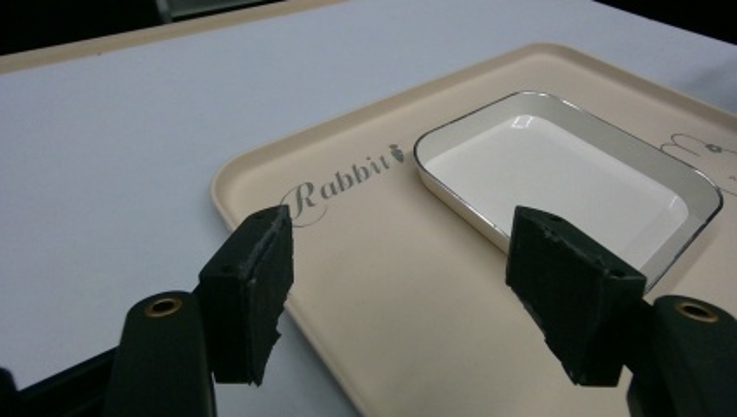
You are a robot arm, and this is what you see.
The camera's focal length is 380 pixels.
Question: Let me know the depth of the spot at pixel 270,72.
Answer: 35.7 cm

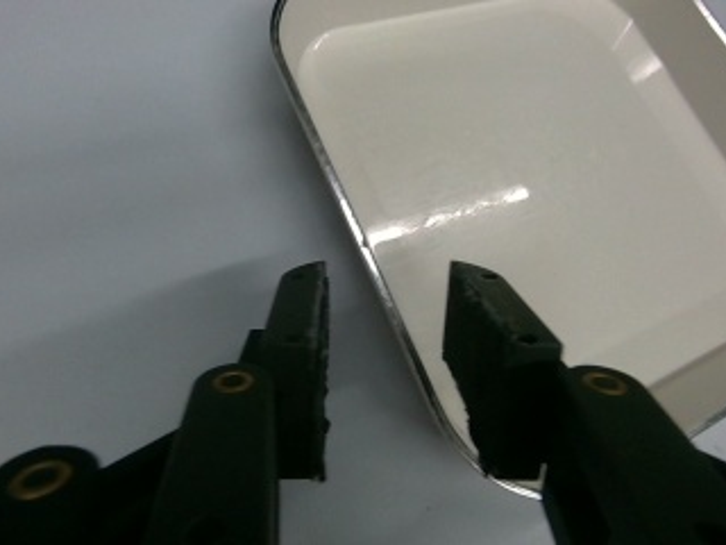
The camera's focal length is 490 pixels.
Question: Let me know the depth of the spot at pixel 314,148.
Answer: 13.2 cm

